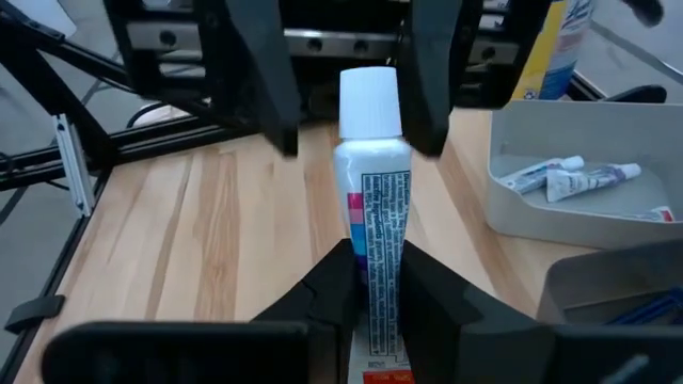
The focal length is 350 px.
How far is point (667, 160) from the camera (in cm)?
37.1
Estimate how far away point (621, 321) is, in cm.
28.8
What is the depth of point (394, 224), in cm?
9.0
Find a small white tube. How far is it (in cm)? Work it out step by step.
Location: (374, 153)
Edge pixels: (372, 67), (372, 354)
Apparent span = 354 - 67 = 287 px
Real span ≈ 7.7 cm
Depth = focal length · real span / apparent span = 350 · 7.7 / 287 = 9.4 cm
